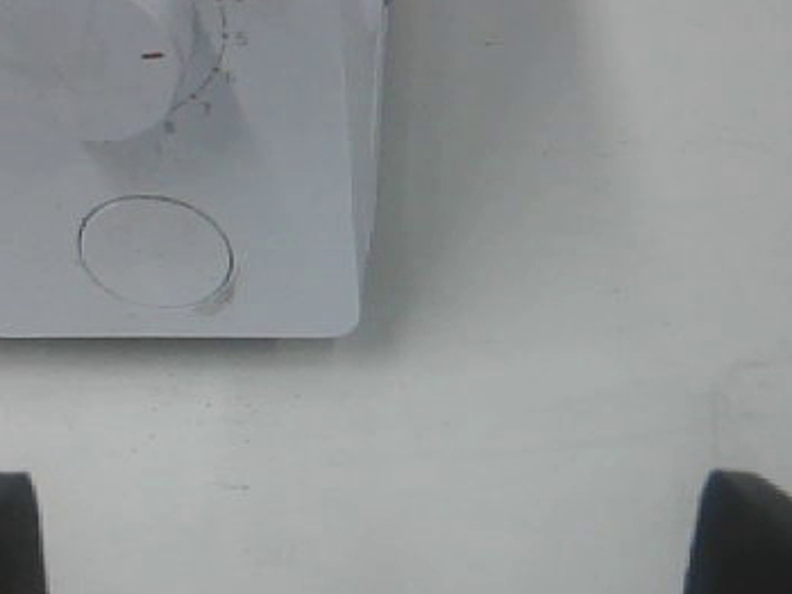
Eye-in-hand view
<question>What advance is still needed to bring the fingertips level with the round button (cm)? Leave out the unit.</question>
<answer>14.5</answer>
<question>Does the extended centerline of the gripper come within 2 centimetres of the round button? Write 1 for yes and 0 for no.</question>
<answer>0</answer>
